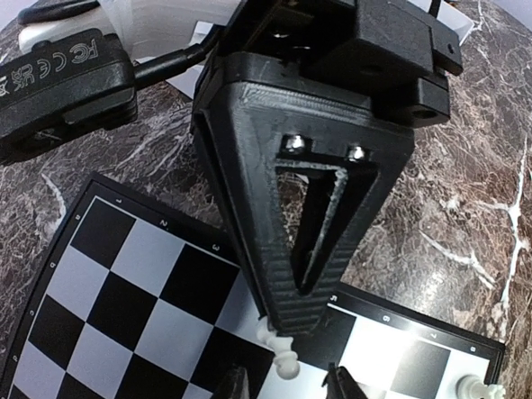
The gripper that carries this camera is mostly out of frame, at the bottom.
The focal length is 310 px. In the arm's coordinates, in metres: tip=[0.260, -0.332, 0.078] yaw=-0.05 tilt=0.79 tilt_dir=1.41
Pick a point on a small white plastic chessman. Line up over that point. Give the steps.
Small white plastic chessman: at (286, 364)
Spot straight below the gripper: (286, 379)
Offset right in the image ≈ 0.000 m
Offset up in the image ≈ 0.006 m
Image right, in the arm's axes = (cos(yaw), sin(yaw)) = (cos(-0.05), sin(-0.05)) = (0.999, -0.050)
Image up, in the arm's axes = (-sin(yaw), cos(yaw)) = (0.050, 0.999)
Move = offset right × image right + offset up × image up = 0.000 × (0.999, -0.050) + 0.006 × (0.050, 0.999) = (0.000, 0.006) m
New position = tip + move = (0.260, -0.332) + (0.000, 0.006) = (0.260, -0.326) m
Length of the move = √(0.000² + 0.006²) = 0.006 m
Lined up before the move (within 0.02 m)? 0.006 < 0.02, so yes
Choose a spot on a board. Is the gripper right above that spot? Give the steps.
Board: at (140, 314)
Spot straight below the gripper: (286, 379)
Offset right in the image ≈ -0.068 m
Offset up in the image ≈ 0.023 m
Image right, in the arm's axes = (cos(yaw), sin(yaw)) = (cos(-0.05), sin(-0.05)) = (0.999, -0.050)
Image up, in the arm's axes = (-sin(yaw), cos(yaw)) = (0.050, 0.999)
Move = offset right × image right + offset up × image up = -0.068 × (0.999, -0.050) + 0.023 × (0.050, 0.999) = (-0.067, 0.026) m
New position = tip + move = (0.260, -0.332) + (-0.067, 0.026) = (0.193, -0.306) m
Length of the move = √((-0.067)² + 0.026²) = 0.072 m
Lined up (within 0.02 m)? 0.072 ≥ 0.02, so no
